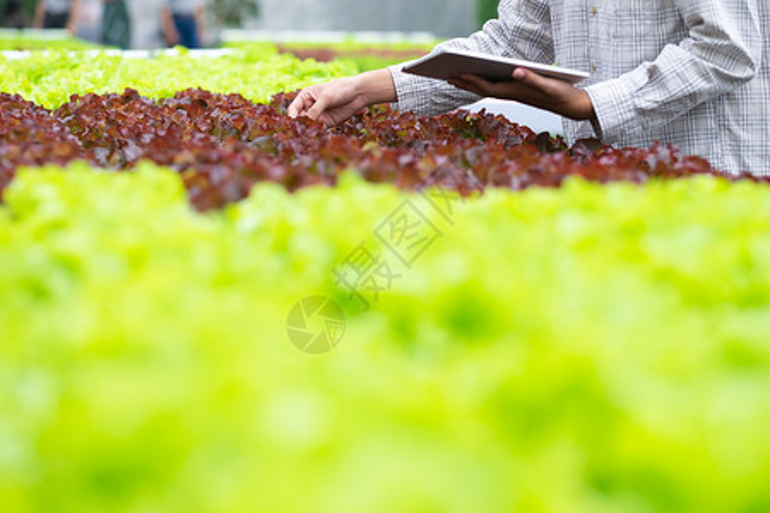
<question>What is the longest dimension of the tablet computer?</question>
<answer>Maybe 23 centimetres.</answer>
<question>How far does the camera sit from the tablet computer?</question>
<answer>Maybe 196 centimetres.</answer>
